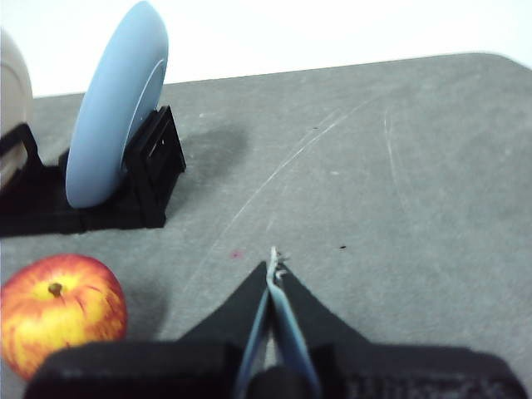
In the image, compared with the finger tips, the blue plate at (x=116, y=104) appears higher.
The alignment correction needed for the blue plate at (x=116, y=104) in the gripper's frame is 113 millimeters to the left and 37 millimeters up.
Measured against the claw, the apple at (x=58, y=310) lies left.
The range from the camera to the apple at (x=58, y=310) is 202 millimeters.
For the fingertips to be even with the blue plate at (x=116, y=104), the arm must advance 166 millimeters.
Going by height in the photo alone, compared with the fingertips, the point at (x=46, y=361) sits lower.
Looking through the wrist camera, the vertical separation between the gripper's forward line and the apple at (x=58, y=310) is 57 millimeters down.
